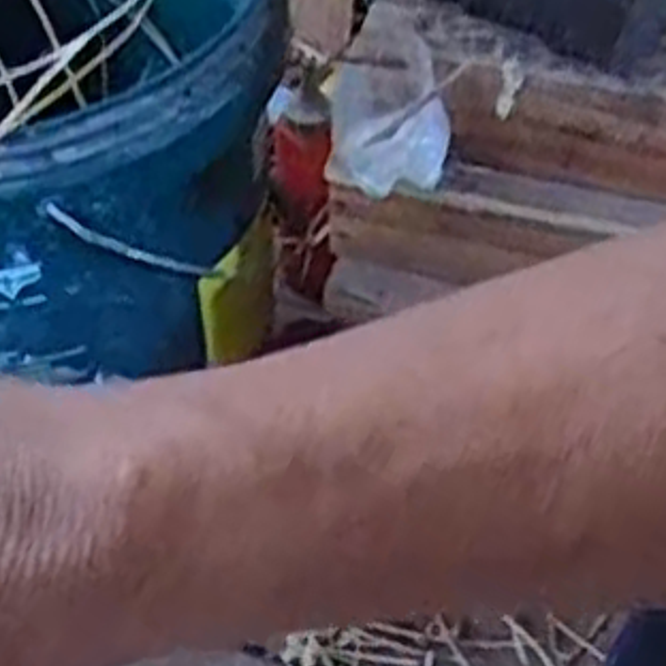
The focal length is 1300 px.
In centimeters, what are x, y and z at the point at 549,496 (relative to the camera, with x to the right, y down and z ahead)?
(3.4, 2.6, 20.1)

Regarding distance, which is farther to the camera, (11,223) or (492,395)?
(11,223)

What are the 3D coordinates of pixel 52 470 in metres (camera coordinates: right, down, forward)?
(-0.037, 0.018, 0.174)

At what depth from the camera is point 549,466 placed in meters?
0.200

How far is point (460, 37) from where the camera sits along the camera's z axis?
1.909ft

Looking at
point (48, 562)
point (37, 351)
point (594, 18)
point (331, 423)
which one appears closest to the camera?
point (48, 562)

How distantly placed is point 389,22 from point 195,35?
229mm

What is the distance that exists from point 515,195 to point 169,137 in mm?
162

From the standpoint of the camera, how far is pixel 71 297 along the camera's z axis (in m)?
0.638

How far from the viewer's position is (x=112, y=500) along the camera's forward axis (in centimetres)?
17.4

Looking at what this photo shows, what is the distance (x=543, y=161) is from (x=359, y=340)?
412mm

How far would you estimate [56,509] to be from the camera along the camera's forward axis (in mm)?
172

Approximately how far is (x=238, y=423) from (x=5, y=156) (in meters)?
0.406

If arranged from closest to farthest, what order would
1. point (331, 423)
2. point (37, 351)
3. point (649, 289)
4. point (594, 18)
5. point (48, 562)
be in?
point (48, 562) → point (331, 423) → point (649, 289) → point (594, 18) → point (37, 351)

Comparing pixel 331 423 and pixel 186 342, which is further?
pixel 186 342

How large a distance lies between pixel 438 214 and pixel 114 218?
0.505ft

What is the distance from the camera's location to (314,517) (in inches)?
7.29

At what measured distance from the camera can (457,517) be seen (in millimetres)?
193

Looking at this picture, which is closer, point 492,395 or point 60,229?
point 492,395

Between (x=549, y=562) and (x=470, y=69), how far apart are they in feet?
1.334

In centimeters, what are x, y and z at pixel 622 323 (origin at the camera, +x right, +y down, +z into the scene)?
(4.8, -0.2, 21.4)

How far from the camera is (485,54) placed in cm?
58.1

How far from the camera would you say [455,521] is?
0.634ft
